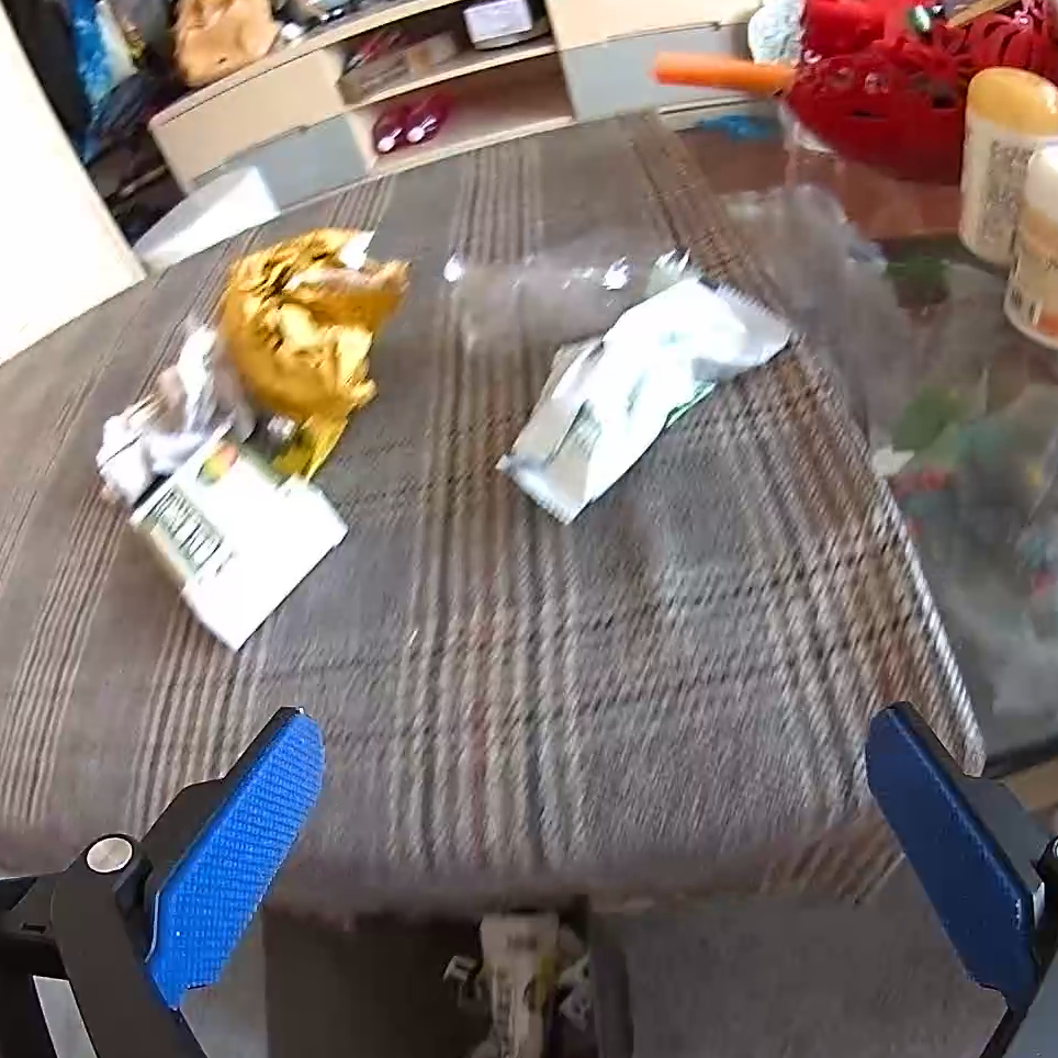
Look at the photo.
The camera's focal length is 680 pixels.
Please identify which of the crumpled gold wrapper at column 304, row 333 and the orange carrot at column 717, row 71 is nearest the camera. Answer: the crumpled gold wrapper
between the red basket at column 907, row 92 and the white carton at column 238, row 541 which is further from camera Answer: the red basket
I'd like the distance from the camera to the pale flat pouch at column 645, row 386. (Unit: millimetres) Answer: 244 millimetres
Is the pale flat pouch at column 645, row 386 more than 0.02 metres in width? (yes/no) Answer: yes
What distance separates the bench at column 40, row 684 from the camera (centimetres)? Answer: 25.0 centimetres
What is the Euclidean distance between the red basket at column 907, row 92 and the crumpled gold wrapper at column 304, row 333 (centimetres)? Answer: 32.4 centimetres
